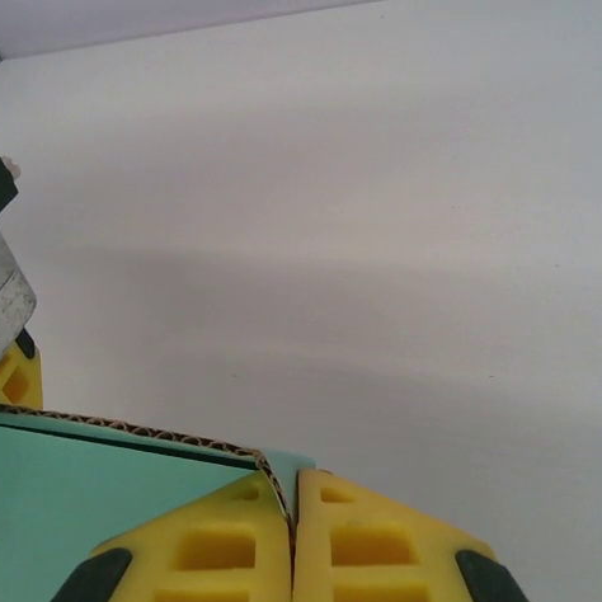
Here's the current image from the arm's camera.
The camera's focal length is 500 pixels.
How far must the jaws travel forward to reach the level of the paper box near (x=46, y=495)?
9mm
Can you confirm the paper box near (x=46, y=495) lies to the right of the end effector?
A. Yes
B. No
B
